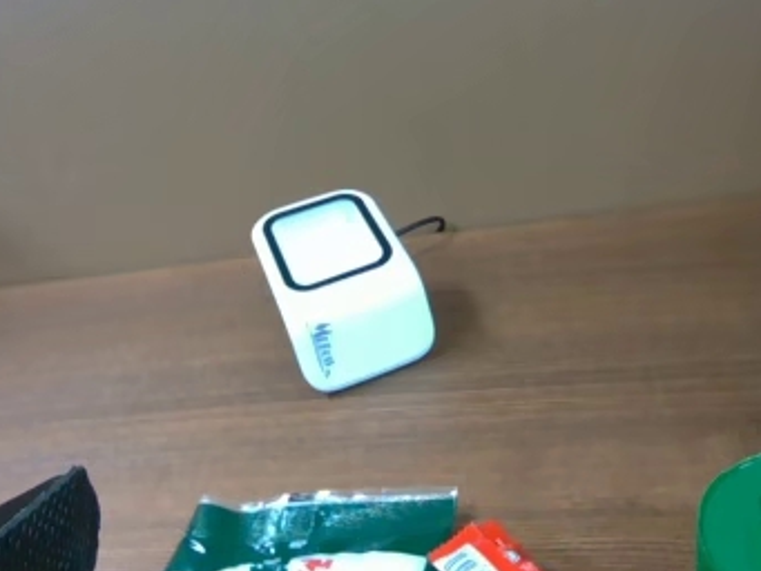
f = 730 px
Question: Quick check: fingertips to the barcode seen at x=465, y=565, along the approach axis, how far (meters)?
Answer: about 0.131 m

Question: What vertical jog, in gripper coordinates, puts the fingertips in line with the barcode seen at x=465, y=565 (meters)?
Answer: 0.156 m down

